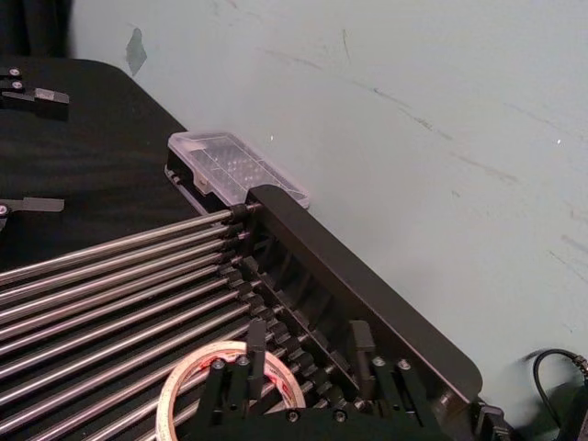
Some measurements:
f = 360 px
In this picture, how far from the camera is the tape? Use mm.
213
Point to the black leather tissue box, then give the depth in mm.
No black leather tissue box visible
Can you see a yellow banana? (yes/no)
No
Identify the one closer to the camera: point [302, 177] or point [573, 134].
point [573, 134]
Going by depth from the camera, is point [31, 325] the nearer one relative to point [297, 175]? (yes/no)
Yes
